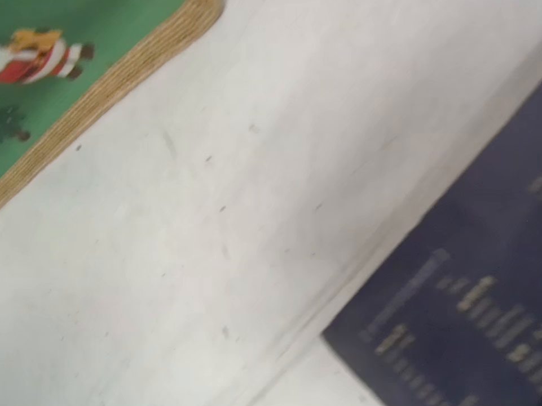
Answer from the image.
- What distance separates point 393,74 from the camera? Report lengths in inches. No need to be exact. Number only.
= 5
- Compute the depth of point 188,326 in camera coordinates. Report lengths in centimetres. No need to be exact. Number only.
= 18
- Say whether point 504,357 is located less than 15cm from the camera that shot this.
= yep
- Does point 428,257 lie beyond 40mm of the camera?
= yep
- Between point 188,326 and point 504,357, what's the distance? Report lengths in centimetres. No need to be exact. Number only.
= 14
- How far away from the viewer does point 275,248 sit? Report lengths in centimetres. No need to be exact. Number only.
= 15
